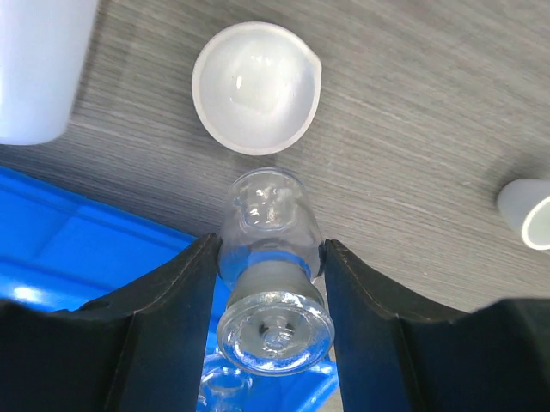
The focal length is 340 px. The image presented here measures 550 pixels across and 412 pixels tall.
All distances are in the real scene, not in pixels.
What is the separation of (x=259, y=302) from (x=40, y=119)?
128 mm

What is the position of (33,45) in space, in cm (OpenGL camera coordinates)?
(-9.6, 6.3, -13.1)

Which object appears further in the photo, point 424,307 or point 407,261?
point 407,261

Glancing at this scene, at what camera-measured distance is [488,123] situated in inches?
8.56

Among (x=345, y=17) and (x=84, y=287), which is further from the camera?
(x=345, y=17)

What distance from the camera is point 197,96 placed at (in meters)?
0.167

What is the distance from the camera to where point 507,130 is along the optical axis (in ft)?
0.727

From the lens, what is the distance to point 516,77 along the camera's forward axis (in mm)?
205

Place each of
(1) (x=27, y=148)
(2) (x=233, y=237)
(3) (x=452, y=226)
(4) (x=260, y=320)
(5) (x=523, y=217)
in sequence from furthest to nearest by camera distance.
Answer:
1. (3) (x=452, y=226)
2. (5) (x=523, y=217)
3. (1) (x=27, y=148)
4. (2) (x=233, y=237)
5. (4) (x=260, y=320)

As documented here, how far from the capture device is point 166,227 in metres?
0.221

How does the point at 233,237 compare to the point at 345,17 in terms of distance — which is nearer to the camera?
the point at 233,237

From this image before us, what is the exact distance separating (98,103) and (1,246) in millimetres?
87

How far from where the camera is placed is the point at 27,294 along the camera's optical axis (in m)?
0.137

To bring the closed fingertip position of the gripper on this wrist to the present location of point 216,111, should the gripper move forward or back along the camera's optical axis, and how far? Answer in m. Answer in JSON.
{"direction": "forward", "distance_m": 0.026}

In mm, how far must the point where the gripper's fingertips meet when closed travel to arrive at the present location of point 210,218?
89

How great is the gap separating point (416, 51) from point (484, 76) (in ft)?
0.159

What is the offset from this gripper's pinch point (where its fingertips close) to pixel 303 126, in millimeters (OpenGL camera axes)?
(18, 61, -32)

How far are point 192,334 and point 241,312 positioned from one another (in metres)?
0.016

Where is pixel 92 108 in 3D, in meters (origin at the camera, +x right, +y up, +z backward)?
(-0.103, 0.054, -0.186)

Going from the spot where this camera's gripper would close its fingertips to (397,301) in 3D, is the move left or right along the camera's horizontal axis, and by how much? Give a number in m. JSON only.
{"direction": "right", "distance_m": 0.031}

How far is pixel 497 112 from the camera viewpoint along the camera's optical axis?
21.4cm

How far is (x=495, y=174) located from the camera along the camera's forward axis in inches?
9.31

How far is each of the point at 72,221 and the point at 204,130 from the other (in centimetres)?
8.9

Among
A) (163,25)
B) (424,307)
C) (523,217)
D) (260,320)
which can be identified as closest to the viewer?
(424,307)

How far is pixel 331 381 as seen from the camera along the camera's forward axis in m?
0.191

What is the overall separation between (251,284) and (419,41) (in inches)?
6.64

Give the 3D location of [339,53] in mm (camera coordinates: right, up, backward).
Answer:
(36, 85, -187)
